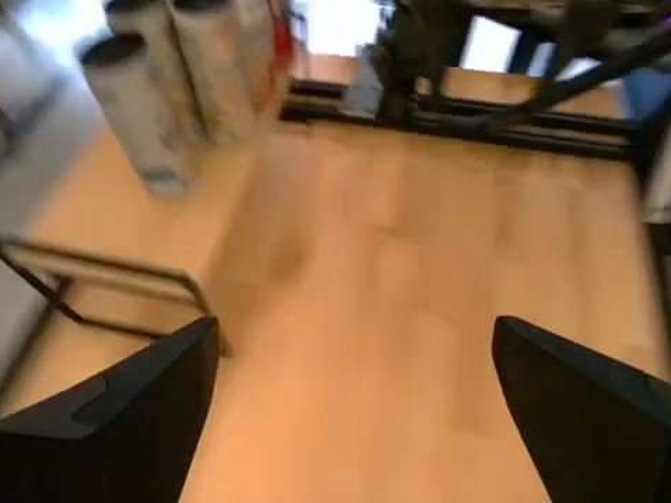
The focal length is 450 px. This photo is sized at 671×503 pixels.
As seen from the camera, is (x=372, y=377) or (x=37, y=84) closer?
(x=372, y=377)

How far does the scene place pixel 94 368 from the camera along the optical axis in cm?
50.9

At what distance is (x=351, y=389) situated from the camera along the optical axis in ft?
1.645

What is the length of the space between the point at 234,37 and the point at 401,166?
349mm

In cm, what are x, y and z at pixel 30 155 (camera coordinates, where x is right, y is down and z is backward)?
(-129.6, -40.6, -183.5)

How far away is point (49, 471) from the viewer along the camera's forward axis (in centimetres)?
4.7

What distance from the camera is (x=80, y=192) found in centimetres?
46.2

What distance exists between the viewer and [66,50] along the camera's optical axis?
224.6cm

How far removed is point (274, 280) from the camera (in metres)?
0.576

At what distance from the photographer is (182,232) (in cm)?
43.7

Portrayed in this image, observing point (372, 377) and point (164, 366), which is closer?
point (164, 366)

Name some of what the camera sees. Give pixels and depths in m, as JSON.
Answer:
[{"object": "shelf", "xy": [320, 210], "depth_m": 0.637}]

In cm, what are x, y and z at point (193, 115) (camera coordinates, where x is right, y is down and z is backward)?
(-14.8, -14.2, -46.4)

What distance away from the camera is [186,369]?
84 mm

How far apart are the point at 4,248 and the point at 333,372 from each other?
352 mm

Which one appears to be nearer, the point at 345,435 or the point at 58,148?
the point at 345,435

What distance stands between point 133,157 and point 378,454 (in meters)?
0.379

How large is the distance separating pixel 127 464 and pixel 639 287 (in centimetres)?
65.2
